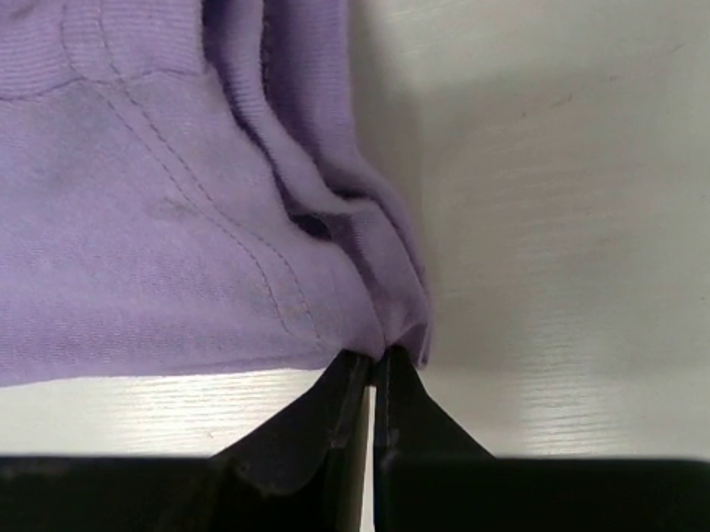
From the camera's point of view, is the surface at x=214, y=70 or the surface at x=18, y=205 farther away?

surface at x=18, y=205

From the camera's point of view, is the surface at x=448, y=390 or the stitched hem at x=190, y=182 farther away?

surface at x=448, y=390

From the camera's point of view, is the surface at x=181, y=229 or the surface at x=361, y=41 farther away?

surface at x=181, y=229

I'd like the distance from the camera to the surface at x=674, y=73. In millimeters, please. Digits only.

91

